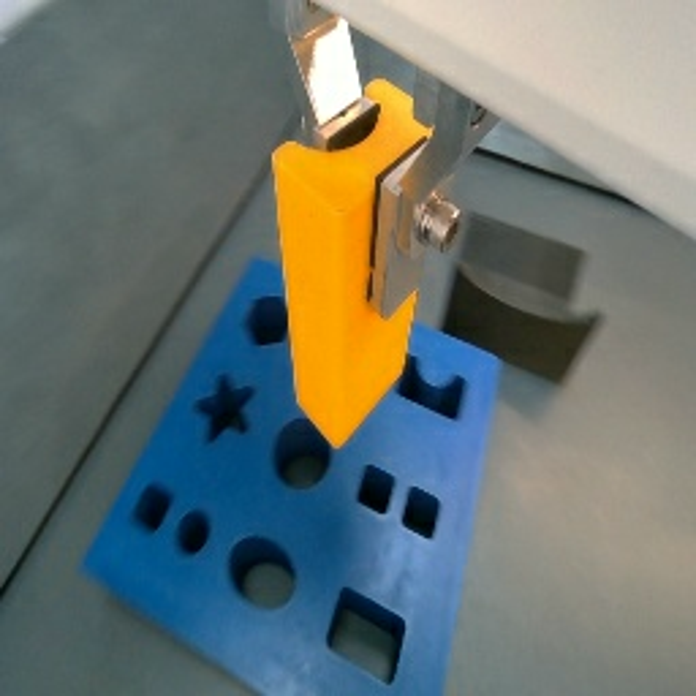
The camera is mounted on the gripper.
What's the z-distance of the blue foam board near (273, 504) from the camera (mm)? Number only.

289

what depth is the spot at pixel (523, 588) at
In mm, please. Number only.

313

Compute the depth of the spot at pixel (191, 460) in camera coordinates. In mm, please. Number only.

302

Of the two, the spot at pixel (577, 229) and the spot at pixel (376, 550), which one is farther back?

spot at pixel (577, 229)

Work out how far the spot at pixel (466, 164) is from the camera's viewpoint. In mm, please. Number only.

531

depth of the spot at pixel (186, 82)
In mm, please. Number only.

411

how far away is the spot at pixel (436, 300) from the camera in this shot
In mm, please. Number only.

434

